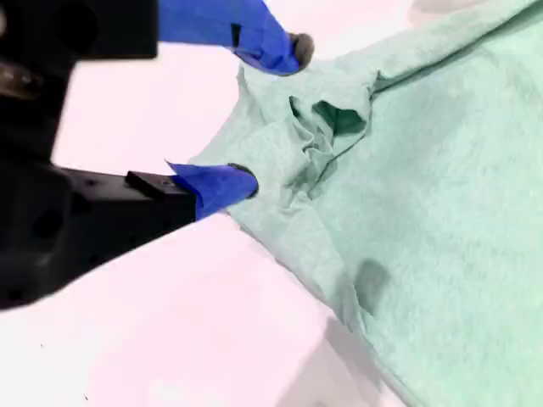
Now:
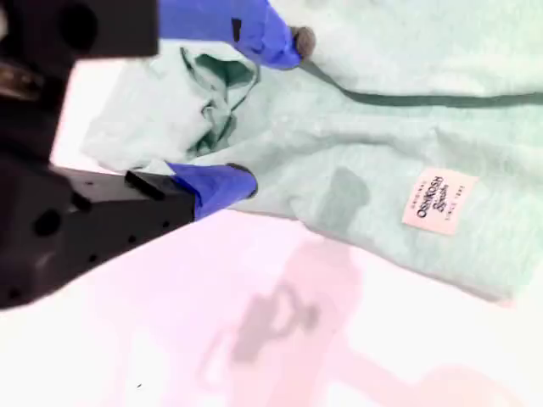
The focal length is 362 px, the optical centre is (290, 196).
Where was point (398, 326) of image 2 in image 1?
out of view
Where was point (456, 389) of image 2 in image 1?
out of view
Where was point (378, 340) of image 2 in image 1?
out of view
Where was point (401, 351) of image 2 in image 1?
out of view
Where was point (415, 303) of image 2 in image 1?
out of view
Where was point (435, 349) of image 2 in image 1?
out of view
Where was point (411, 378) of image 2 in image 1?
out of view
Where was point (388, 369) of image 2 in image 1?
out of view
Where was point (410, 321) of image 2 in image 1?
out of view
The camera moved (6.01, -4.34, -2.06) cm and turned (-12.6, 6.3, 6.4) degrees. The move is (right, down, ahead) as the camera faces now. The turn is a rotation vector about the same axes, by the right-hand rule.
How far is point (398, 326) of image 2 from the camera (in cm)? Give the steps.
Match in image 1: out of view, so can't triangulate
Estimated depth ≈ 15.0 cm
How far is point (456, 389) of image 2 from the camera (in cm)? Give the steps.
Match in image 1: out of view, so can't triangulate
Estimated depth ≈ 13.7 cm
